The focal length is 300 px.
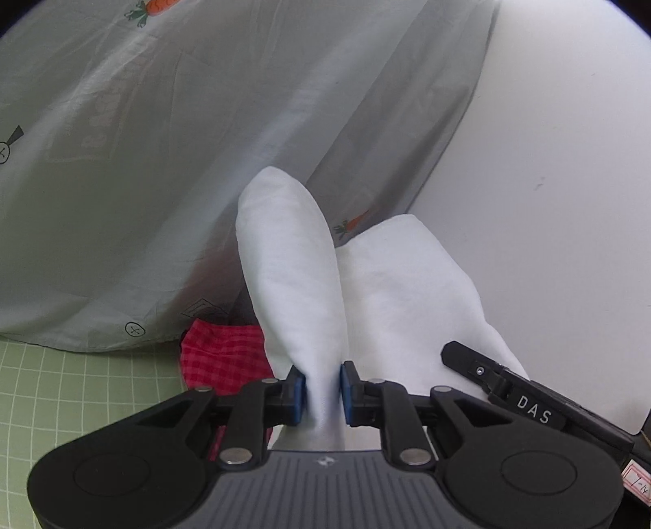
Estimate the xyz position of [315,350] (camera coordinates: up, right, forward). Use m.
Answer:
(-0.024, -0.004, 0.134)

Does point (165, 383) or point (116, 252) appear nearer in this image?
point (116, 252)

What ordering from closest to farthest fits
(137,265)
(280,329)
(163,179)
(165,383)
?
(280,329) < (163,179) < (137,265) < (165,383)

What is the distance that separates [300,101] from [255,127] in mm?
50

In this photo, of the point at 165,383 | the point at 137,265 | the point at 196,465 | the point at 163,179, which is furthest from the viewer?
the point at 165,383

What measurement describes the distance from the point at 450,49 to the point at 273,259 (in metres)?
0.349

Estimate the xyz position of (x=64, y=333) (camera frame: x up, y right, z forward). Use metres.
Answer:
(-0.050, -0.352, 0.296)

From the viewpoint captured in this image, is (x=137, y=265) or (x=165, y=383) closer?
(x=137, y=265)

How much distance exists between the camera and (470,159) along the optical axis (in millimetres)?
312

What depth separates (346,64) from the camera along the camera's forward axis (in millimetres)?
238

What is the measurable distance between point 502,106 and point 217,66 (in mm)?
319

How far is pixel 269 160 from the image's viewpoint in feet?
0.894

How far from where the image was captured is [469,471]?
5.2cm

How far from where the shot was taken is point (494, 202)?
290mm

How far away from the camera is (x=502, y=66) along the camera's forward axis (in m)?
0.253

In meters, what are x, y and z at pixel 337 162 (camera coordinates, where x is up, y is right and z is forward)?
(0.147, 0.014, 0.313)

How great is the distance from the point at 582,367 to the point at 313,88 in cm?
36.9

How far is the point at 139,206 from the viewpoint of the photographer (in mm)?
257

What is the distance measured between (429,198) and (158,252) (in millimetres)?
333

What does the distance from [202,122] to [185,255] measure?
0.461ft

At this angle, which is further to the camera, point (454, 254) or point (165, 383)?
point (165, 383)

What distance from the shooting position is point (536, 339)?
0.246m

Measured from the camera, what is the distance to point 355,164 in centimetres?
32.2
